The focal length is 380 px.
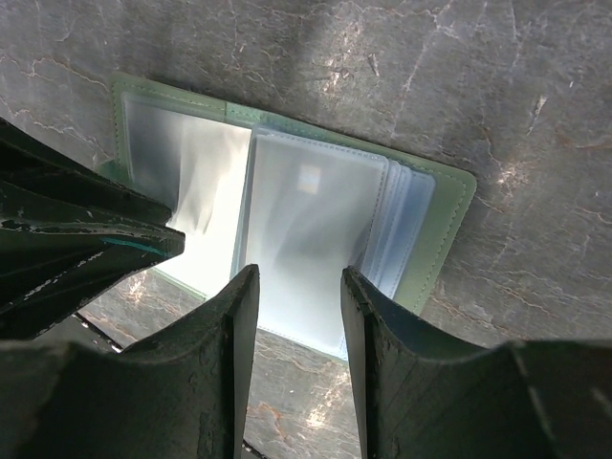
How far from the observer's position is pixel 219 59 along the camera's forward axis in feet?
0.507

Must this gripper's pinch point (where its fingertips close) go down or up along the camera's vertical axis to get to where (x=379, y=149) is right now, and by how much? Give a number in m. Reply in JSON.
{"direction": "up", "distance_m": 0.048}

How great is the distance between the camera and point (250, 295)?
0.402 ft

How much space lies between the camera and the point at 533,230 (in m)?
0.133

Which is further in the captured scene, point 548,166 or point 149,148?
point 149,148

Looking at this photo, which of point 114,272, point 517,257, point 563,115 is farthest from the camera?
point 114,272

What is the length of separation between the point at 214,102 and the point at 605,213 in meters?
0.149

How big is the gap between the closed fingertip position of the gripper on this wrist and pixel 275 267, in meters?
0.021

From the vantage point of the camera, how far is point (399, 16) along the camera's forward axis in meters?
0.125

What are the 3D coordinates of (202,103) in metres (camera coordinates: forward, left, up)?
(0.158, 0.043, 0.054)

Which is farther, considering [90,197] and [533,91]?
[90,197]

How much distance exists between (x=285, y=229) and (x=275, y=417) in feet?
0.411

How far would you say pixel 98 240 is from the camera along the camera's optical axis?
0.139 meters

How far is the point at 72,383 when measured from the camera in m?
0.035

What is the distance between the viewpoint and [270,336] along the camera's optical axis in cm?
19.7

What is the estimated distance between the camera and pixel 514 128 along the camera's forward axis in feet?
0.407

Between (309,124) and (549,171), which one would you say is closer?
(549,171)

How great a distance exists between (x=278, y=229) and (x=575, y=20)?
121 mm

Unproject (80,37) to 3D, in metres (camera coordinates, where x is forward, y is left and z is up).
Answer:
(0.177, 0.107, 0.092)

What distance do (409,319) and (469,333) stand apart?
0.079m

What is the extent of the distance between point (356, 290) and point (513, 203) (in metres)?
0.066

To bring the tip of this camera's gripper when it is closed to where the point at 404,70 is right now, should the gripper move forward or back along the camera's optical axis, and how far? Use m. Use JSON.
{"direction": "back", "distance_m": 0.019}

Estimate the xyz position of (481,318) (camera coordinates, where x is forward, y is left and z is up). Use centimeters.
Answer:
(15.1, -7.2, -3.6)

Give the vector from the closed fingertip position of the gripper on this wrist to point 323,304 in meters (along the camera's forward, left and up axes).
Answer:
(0.016, -0.011, -0.015)

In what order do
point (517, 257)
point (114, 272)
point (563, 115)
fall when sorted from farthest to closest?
point (114, 272) > point (517, 257) > point (563, 115)

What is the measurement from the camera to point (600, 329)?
0.136m

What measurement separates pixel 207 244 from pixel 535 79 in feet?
0.488
